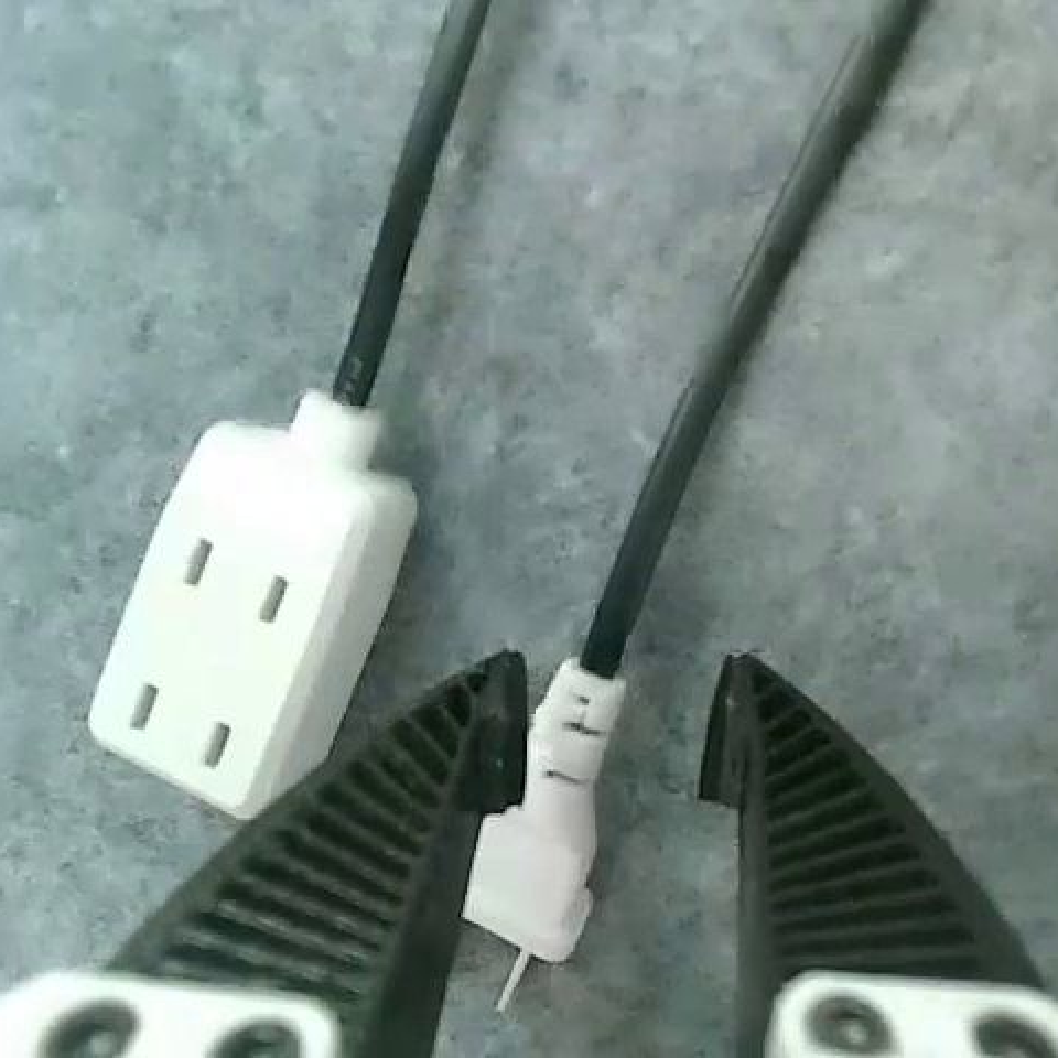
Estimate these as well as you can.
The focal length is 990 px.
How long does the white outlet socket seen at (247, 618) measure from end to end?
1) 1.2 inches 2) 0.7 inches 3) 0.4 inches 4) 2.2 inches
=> 4)
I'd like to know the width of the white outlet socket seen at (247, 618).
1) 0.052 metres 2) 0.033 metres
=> 2)
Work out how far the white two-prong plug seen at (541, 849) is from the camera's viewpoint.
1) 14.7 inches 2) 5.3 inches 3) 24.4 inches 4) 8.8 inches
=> 2)
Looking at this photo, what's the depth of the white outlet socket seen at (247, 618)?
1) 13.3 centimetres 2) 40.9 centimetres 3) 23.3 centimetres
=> 1)
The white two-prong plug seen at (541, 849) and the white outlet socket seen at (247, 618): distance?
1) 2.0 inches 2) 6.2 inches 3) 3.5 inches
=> 1)
